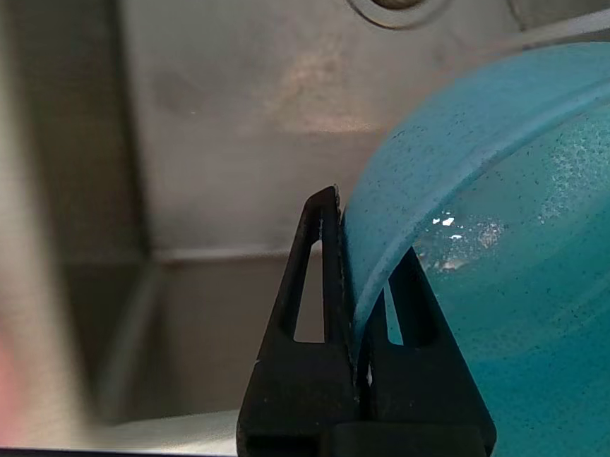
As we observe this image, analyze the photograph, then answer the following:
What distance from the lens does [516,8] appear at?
16.82 inches

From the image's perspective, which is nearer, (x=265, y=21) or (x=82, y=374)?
(x=82, y=374)

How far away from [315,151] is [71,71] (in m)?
0.231

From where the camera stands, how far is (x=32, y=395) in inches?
9.41

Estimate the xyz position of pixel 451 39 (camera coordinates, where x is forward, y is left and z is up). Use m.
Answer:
(0.430, -0.137, 0.178)

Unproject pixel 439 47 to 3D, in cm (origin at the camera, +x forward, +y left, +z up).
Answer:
(43.1, -12.6, 17.0)

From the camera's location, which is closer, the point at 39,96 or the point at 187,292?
the point at 39,96

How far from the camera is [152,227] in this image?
440 millimetres

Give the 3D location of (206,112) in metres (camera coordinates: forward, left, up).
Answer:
(0.415, 0.089, 0.106)

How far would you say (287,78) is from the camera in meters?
0.418

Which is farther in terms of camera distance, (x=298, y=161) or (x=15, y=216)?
(x=298, y=161)

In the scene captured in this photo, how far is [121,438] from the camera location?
0.262m

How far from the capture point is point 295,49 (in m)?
0.410

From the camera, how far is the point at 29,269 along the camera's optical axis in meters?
0.210

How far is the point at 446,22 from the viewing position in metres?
0.424

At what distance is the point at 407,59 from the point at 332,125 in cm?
9.3

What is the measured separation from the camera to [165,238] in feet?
1.464

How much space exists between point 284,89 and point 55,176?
23.7 centimetres

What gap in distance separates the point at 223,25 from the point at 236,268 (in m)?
0.221

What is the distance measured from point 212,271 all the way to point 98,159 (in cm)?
16.5

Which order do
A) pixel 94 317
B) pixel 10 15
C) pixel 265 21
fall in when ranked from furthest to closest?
pixel 265 21
pixel 94 317
pixel 10 15

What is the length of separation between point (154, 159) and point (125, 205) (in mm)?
58

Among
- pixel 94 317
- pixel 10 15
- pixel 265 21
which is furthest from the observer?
pixel 265 21
